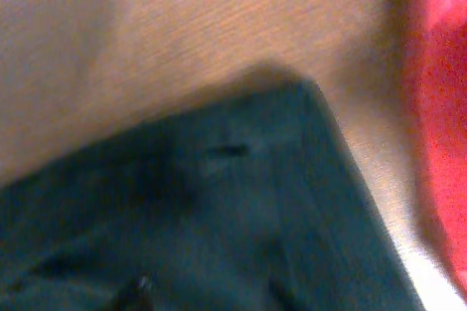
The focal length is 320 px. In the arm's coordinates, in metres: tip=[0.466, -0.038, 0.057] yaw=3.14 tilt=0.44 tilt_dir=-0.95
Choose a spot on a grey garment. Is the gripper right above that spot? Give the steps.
Grey garment: pixel (213, 202)
Going straight down, the gripper lands at: (235, 244)
Error right in the image ≈ -0.010 m
Error up in the image ≈ 0.020 m
Image right, in the arm's axes = (cos(yaw), sin(yaw)) = (cos(3.14), sin(3.14)) = (-1.000, 0.002)
Image up, in the arm's axes = (-sin(yaw), cos(yaw)) = (-0.002, -1.000)
Move = error right × image right + error up × image up = -0.010 × (-1.000, 0.002) + 0.020 × (-0.002, -1.000) = (0.010, -0.020) m
Goal = tip + move = (0.466, -0.038) + (0.010, -0.020) = (0.476, -0.058) m
Distance to move = √(0.010² + (-0.020)²) = 0.022 m
Lined up (within 0.02 m)? 0.022 ≥ 0.02, so no
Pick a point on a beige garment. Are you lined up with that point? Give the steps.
Beige garment: pixel (25, 76)
Going straight down, the gripper lands at: (235, 244)
Error right in the image ≈ -0.118 m
Error up in the image ≈ 0.085 m
Image right, in the arm's axes = (cos(yaw), sin(yaw)) = (cos(3.14), sin(3.14)) = (-1.000, 0.002)
Image up, in the arm's axes = (-sin(yaw), cos(yaw)) = (-0.002, -1.000)
Move = error right × image right + error up × image up = -0.118 × (-1.000, 0.002) + 0.085 × (-0.002, -1.000) = (0.118, -0.085) m
Goal = tip + move = (0.466, -0.038) + (0.118, -0.085) = (0.584, -0.123) m
Distance to move = √(0.118² + (-0.085)²) = 0.145 m
Lined up (within 0.02 m)? 0.145 ≥ 0.02, so no
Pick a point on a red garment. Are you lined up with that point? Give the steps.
Red garment: pixel (465, 64)
Going straight down, the gripper lands at: (235, 244)
Error right in the image ≈ 0.079 m
Error up in the image ≈ 0.072 m
Image right, in the arm's axes = (cos(yaw), sin(yaw)) = (cos(3.14), sin(3.14)) = (-1.000, 0.002)
Image up, in the arm's axes = (-sin(yaw), cos(yaw)) = (-0.002, -1.000)
Move = error right × image right + error up × image up = 0.079 × (-1.000, 0.002) + 0.072 × (-0.002, -1.000) = (-0.079, -0.072) m
Goal = tip + move = (0.466, -0.038) + (-0.079, -0.072) = (0.387, -0.110) m
Distance to move = √((-0.079)² + (-0.072)²) = 0.107 m
Lined up (within 0.02 m)? 0.107 ≥ 0.02, so no
